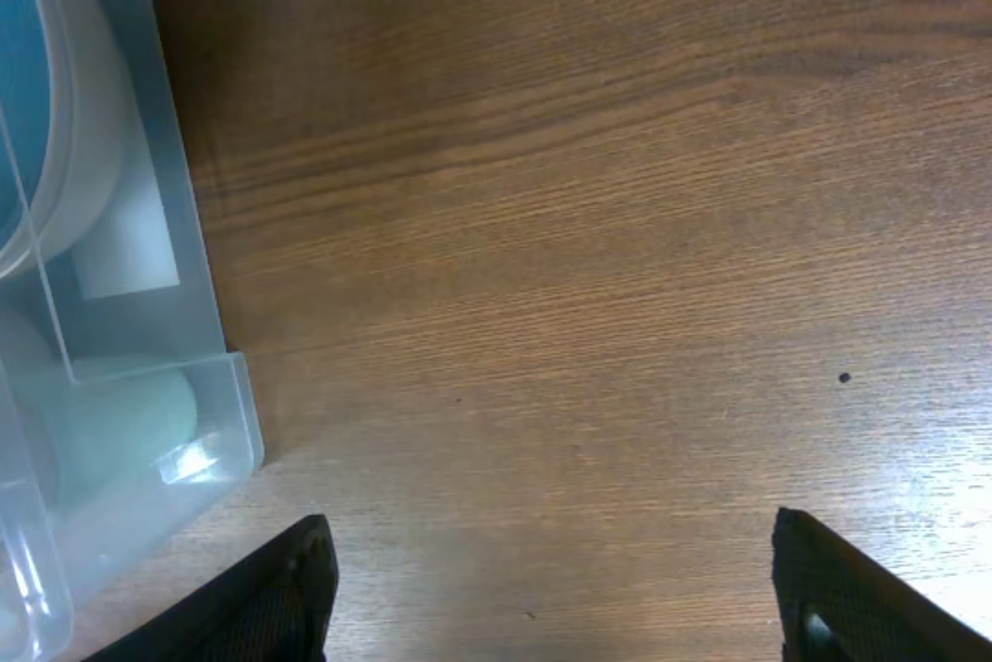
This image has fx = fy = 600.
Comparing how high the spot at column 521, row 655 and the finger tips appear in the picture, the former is lower.
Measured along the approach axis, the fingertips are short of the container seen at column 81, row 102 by 8.0 inches.
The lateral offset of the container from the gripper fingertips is 8.0 inches left.
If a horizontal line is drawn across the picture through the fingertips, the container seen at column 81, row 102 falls above it.
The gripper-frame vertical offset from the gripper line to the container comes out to 2.1 inches up.
